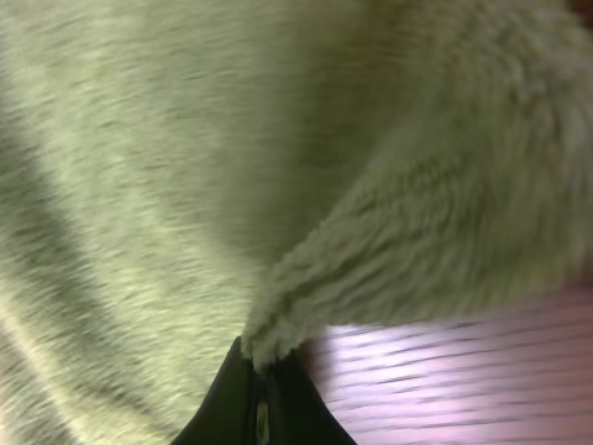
Question: Sideways and up-down adjustment to point the claw at the cloth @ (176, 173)?
Answer: Move 0.8in left and 1.5in up.

Question: Determine the axial distance between the fingertips and the cloth.
Answer: 1.2in from the fingertips.

